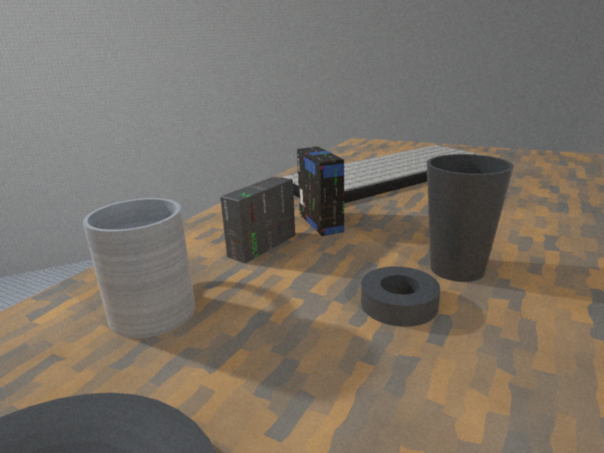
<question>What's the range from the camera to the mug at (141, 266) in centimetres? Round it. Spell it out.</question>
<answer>Thirty-two centimetres</answer>
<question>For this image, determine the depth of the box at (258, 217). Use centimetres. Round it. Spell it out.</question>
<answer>Forty-five centimetres</answer>
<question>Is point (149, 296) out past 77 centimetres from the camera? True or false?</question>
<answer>False</answer>
